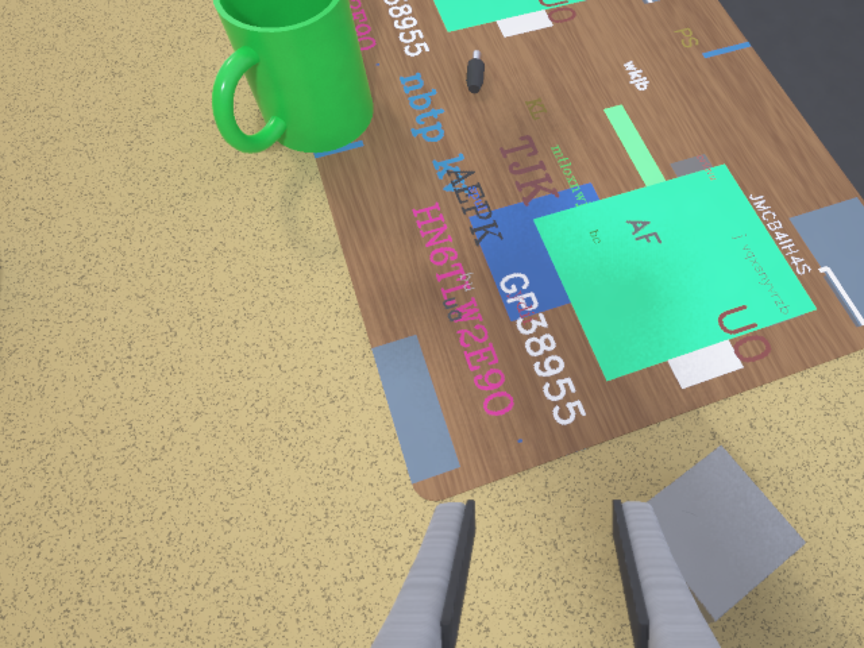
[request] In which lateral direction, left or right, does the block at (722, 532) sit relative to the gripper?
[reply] Right
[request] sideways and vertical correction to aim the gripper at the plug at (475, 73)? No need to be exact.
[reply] 41 mm left and 117 mm up
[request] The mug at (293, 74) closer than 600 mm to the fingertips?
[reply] Yes
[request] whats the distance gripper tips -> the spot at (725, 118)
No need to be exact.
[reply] 368 mm
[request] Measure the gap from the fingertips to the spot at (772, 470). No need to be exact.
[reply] 235 mm
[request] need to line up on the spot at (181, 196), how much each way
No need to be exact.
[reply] 207 mm left and 45 mm up
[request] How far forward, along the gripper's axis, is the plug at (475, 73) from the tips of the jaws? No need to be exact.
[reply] 338 mm
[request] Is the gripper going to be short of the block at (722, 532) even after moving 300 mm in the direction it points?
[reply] No
